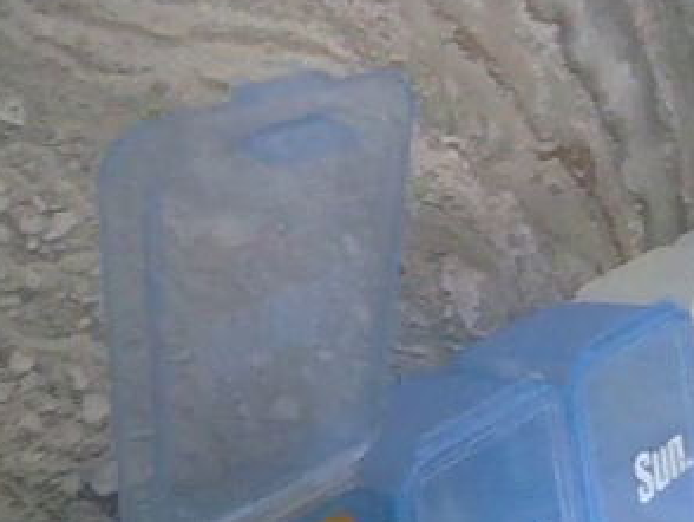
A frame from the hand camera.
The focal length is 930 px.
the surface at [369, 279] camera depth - 12 centimeters
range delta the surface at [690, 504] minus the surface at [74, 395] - 3 centimeters
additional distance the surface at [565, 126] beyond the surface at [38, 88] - 6 centimeters
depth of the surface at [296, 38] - 12 centimeters
